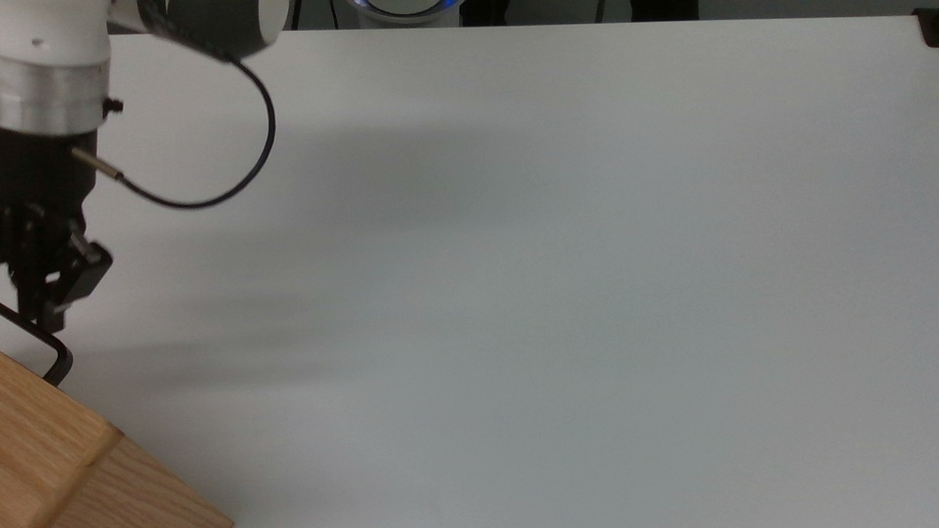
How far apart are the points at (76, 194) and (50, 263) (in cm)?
7.1
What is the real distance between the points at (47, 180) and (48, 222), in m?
0.039
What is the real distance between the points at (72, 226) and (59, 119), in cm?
8.7
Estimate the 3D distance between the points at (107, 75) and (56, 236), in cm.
12.2
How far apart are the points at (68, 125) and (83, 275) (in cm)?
10.8
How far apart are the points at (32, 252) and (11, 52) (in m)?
0.154
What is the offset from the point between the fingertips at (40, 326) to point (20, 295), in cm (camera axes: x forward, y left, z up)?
-2.0, 0.4, 2.4
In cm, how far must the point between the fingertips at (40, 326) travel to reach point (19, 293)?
3.3
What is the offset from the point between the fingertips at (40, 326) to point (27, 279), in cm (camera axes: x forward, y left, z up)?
-2.0, -0.1, 3.7
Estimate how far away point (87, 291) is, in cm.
60.1
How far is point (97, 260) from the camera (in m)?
0.574
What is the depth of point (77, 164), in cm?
54.9
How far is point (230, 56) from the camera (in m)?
0.573
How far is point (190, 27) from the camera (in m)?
0.547
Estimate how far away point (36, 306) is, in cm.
61.0
